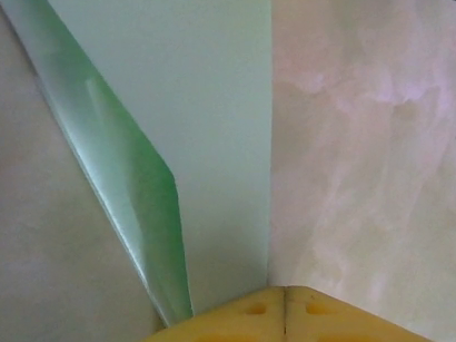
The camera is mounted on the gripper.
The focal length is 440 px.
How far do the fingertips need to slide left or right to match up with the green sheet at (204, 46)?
0.6 inches left
